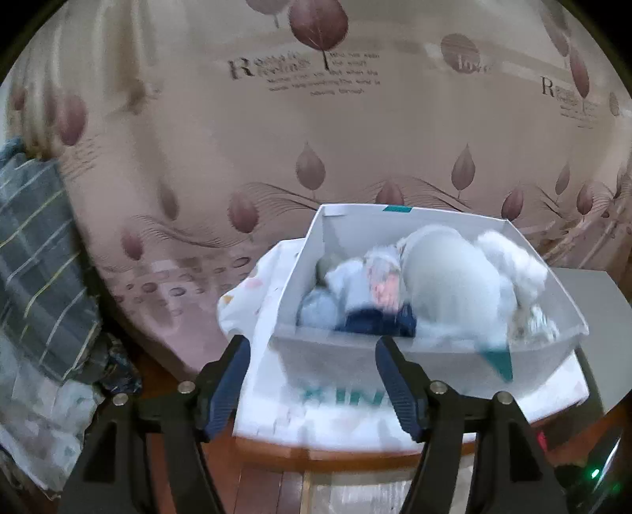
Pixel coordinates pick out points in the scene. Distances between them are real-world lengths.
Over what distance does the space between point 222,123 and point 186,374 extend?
0.634 m

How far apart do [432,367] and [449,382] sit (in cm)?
3.7

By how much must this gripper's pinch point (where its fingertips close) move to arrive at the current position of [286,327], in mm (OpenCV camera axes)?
(-18, 5, 39)

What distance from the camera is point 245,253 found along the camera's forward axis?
51.3 cm

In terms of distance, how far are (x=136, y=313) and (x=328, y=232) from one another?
0.535m

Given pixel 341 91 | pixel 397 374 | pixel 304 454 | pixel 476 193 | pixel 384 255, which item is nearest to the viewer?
pixel 397 374

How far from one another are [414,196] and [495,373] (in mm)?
365

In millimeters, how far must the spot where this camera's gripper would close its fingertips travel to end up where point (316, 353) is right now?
33

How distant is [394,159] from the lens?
1.240 feet

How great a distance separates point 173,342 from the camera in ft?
1.706

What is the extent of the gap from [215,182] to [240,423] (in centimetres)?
39.6

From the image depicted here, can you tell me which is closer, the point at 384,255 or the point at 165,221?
the point at 384,255

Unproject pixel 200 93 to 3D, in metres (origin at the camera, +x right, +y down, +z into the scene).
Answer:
(-0.192, -0.308, 0.302)

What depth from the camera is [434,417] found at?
61mm

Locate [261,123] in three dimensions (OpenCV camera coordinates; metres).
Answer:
(-0.086, -0.253, 0.352)

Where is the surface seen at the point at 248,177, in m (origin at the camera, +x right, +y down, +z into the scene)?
(-0.119, -0.177, 0.420)

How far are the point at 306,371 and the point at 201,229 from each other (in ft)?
1.266

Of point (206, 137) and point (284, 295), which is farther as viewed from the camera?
point (206, 137)

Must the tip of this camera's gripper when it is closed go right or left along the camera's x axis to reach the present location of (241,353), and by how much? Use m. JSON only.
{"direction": "left", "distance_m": 0.031}

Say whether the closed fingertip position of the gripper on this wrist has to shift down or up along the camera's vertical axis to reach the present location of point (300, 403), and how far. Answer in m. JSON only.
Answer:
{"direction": "down", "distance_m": 0.096}

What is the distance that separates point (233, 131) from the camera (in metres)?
0.356

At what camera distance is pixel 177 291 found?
514 mm

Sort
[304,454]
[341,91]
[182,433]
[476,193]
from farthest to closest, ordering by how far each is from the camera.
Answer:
[476,193] → [341,91] → [304,454] → [182,433]

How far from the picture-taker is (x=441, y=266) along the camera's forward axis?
0.642 ft

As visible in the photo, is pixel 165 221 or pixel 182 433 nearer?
pixel 182 433

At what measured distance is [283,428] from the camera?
7.73 inches

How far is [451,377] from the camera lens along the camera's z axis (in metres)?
0.151
